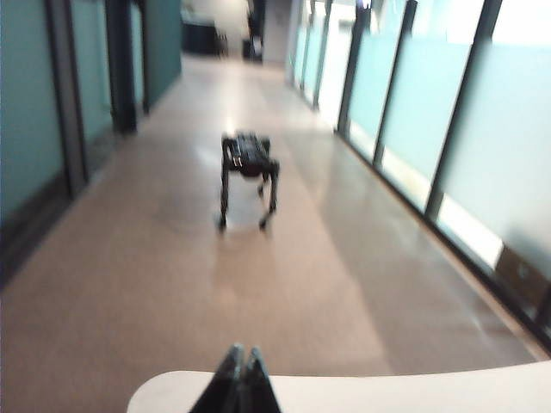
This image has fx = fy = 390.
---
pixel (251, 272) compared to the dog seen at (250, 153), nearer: Pixel (251, 272).
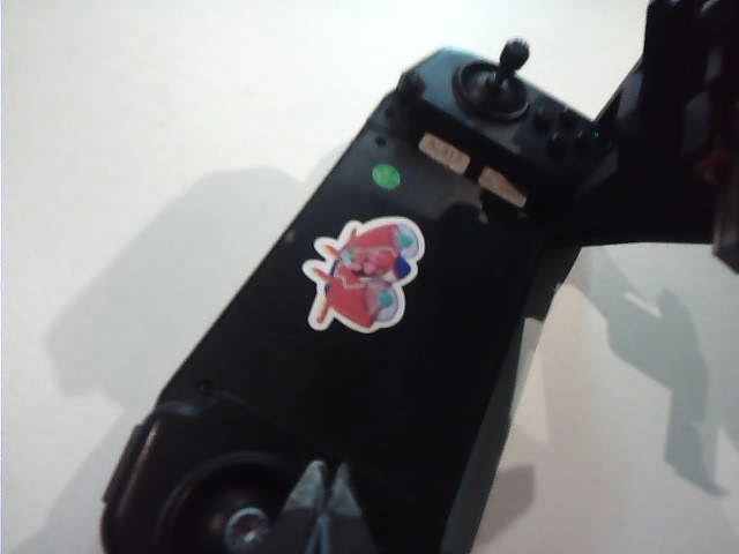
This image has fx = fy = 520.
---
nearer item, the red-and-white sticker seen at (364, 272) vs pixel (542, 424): The red-and-white sticker seen at (364, 272).
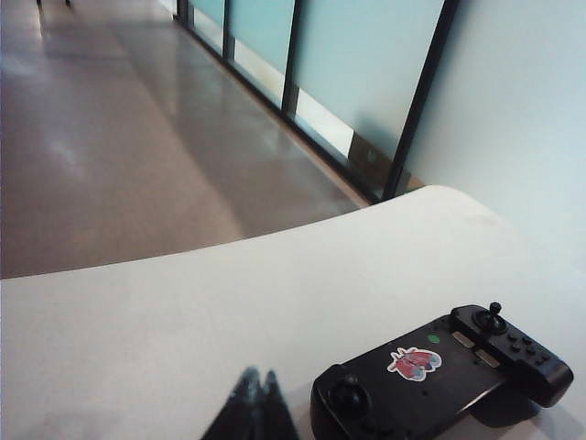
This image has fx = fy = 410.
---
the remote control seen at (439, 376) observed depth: 1 ft.
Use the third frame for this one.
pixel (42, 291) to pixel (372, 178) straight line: 6 ft.
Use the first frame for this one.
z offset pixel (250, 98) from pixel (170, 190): 11 ft.
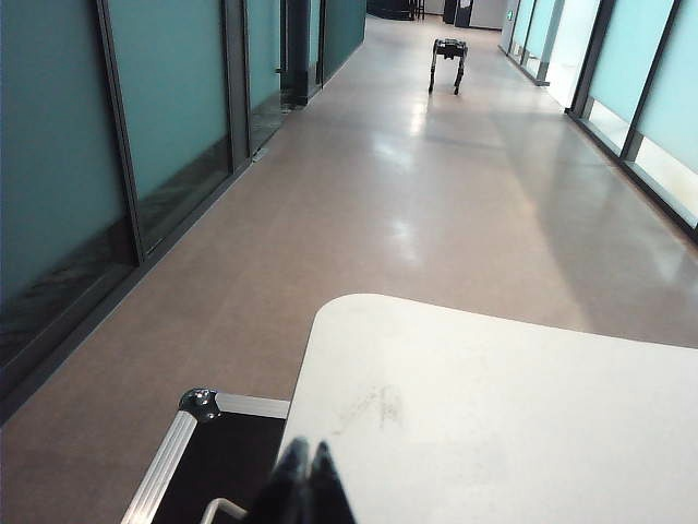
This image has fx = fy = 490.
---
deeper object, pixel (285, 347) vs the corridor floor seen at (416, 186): The corridor floor seen at (416, 186).
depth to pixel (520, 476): 1 ft.
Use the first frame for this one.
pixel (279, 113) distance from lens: 19 ft.
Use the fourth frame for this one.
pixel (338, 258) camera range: 7 ft.
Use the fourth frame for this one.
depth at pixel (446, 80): 18 ft.
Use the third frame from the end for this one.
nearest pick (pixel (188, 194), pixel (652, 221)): Pixel (652, 221).
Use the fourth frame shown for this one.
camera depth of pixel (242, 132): 9 ft.
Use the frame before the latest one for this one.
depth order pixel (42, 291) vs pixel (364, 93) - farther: Pixel (364, 93).
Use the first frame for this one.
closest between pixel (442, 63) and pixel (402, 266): Pixel (402, 266).
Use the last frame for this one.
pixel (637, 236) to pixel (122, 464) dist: 8 ft.
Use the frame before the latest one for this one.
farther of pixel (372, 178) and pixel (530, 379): Pixel (372, 178).
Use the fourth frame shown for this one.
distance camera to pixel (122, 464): 4 ft.
